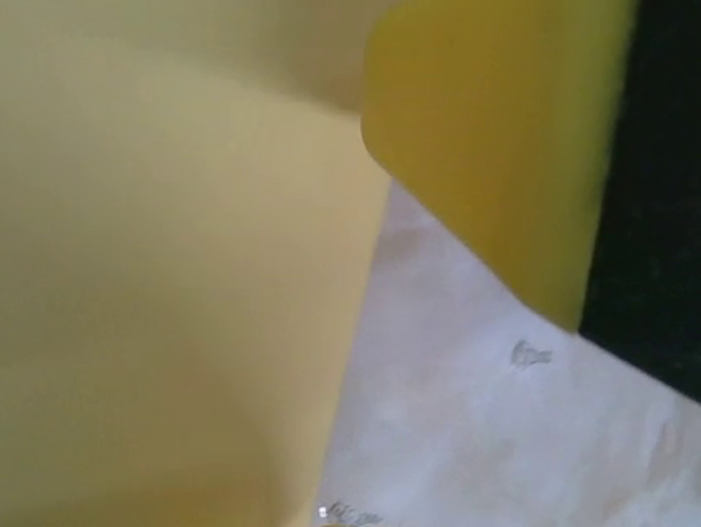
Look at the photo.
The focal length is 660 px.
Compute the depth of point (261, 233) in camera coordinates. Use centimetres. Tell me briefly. Point (261, 233) lies at roughly 9.7 cm from the camera.
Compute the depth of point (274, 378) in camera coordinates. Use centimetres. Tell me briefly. Point (274, 378) lies at roughly 10.1 cm from the camera.
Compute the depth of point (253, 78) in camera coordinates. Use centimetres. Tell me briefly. Point (253, 78) lies at roughly 9.3 cm from the camera.
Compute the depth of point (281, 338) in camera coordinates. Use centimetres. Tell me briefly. Point (281, 338) lies at roughly 10.0 cm from the camera.
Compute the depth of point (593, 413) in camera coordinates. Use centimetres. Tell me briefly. Point (593, 413) lies at roughly 15.9 cm from the camera.
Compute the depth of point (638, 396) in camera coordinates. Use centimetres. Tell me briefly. Point (638, 396) lies at roughly 17.1 cm from the camera.
